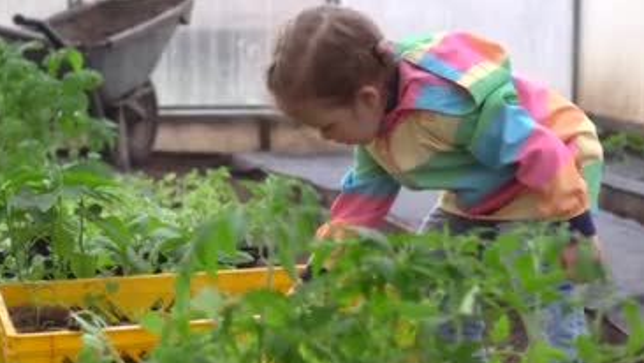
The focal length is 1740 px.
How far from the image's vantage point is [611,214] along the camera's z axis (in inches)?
292

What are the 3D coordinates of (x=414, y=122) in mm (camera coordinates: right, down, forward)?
(170, -108, 3216)

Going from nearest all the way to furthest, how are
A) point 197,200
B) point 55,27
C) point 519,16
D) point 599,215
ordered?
point 197,200
point 599,215
point 55,27
point 519,16

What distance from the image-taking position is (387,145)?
10.7 feet

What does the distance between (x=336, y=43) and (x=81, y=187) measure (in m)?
0.87

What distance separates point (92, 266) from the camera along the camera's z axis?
12.7 ft

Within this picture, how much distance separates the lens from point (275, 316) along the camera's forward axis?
6.64 ft

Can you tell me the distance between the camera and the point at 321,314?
2.02m

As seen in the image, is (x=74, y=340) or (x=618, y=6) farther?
(x=618, y=6)

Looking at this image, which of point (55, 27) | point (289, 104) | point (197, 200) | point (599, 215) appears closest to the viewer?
point (289, 104)

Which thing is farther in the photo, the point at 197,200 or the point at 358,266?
the point at 197,200

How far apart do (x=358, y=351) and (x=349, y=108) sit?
3.41ft

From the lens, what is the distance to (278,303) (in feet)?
6.66

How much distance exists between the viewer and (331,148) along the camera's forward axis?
1055cm

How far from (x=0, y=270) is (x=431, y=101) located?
4.43 ft

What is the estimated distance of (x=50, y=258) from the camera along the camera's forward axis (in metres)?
4.12

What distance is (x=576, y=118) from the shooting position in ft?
11.4

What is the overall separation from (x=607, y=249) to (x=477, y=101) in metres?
3.17

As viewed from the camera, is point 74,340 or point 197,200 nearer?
point 74,340

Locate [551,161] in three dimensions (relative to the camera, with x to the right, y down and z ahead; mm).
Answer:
(415, -37, 3175)

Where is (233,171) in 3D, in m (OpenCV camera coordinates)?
(-0.50, -0.05, 9.78)

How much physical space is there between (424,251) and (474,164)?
1273 millimetres

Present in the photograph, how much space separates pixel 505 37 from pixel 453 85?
304 inches
